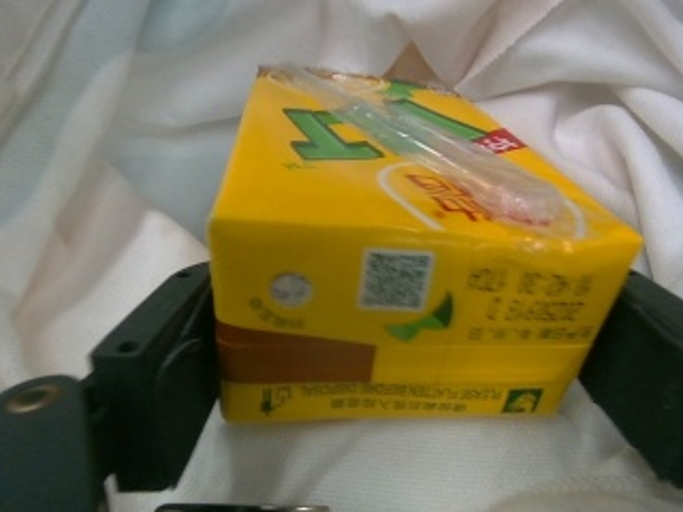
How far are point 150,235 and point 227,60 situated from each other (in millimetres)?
96

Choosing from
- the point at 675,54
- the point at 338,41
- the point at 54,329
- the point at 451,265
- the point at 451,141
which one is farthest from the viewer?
the point at 338,41

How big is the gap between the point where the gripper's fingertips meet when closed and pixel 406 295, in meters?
0.043

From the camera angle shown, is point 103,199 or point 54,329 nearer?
point 54,329

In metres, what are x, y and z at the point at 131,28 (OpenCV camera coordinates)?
(-0.069, -0.075, 0.153)

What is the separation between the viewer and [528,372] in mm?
80

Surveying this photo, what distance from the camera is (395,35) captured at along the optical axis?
17.3 cm

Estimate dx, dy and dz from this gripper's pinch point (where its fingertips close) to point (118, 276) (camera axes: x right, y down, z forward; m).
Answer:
(-0.078, -0.002, 0.023)

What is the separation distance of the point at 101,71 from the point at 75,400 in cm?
11.8

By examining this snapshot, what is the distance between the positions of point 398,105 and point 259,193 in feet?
0.223

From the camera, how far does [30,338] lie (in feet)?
0.391

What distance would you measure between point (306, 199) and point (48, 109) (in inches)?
4.11

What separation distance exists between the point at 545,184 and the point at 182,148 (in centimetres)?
17.8

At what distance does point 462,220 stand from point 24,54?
0.122 meters

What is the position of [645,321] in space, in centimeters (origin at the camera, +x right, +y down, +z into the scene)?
(4.7, 1.0, 7.0)

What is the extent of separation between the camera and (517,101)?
7.02 inches

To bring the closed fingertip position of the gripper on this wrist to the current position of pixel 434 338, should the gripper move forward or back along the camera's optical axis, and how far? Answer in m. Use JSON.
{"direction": "back", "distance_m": 0.038}

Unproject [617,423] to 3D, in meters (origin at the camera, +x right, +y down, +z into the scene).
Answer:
(0.047, 0.028, 0.076)

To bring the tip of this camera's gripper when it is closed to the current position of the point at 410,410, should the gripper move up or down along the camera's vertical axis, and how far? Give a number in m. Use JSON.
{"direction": "down", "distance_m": 0.020}

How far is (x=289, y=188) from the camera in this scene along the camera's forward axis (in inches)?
2.83

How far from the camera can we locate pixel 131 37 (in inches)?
6.04

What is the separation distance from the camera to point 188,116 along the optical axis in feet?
0.710

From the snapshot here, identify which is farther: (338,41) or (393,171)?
(338,41)

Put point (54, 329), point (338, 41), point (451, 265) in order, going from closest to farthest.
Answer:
point (451, 265)
point (54, 329)
point (338, 41)

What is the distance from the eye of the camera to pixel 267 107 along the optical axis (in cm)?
10.3

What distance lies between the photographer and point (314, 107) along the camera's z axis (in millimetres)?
109

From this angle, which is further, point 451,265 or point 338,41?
point 338,41
